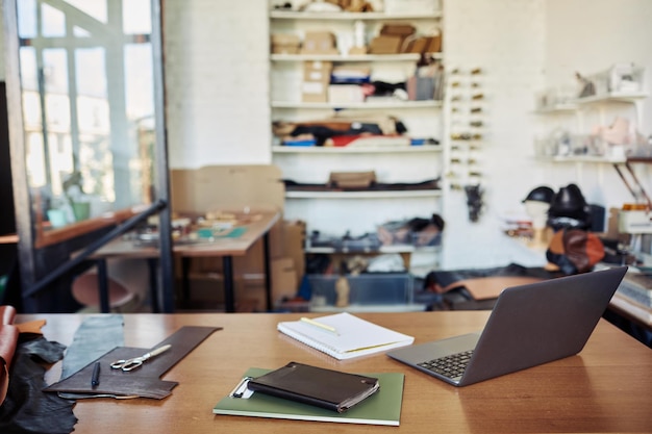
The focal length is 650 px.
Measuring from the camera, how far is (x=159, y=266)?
366 centimetres

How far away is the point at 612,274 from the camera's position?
54.2 inches

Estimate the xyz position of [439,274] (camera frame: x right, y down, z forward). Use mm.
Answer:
(649, 329, 3729)

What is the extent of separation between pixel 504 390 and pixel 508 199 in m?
4.20

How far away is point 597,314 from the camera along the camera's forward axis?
1.42 m

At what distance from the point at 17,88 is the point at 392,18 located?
3459 millimetres

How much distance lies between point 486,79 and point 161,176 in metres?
2.78

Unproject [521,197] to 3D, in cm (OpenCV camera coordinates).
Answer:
(158, -16, 526)

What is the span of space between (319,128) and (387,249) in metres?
1.11

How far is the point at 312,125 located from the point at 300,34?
80 cm

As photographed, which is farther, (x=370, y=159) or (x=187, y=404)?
(x=370, y=159)

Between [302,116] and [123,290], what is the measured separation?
2508mm

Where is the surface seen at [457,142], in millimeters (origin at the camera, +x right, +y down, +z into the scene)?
(1048, -596, 5164)

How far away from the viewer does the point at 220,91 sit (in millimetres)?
5195

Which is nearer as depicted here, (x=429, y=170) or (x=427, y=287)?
(x=427, y=287)

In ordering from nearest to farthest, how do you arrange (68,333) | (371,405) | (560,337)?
(371,405) → (560,337) → (68,333)

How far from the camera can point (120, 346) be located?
1.53 meters

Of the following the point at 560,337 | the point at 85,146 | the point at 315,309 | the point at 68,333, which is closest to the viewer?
the point at 560,337

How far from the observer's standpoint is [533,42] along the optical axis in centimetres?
516

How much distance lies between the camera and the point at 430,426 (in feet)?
3.57

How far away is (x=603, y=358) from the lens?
1.42 metres

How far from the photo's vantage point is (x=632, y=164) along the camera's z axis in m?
3.60

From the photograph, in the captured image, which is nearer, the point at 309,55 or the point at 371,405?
the point at 371,405
